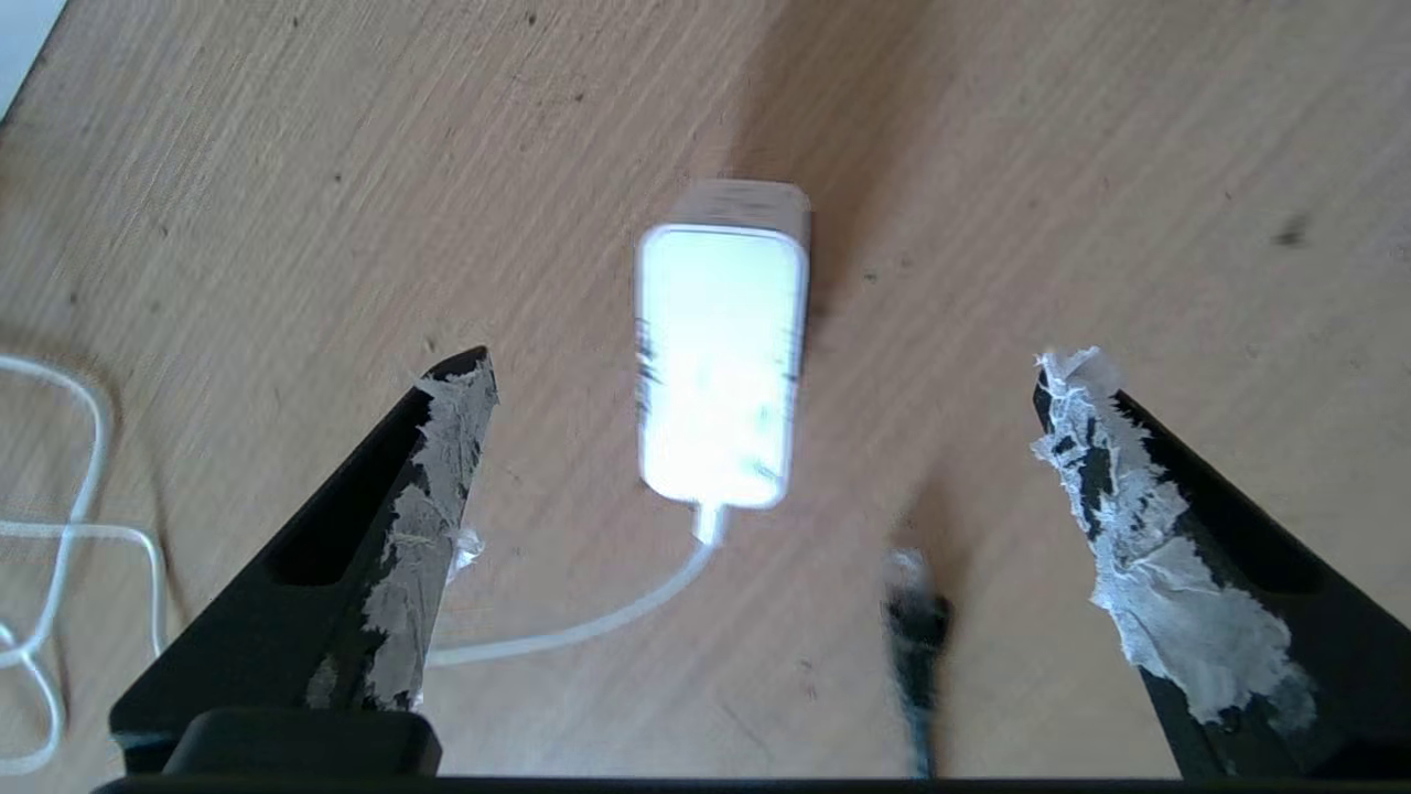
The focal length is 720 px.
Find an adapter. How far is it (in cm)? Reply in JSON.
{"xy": [723, 364], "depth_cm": 13.0}
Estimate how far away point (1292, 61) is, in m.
0.161
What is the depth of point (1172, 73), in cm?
16.5
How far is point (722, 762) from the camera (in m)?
0.209
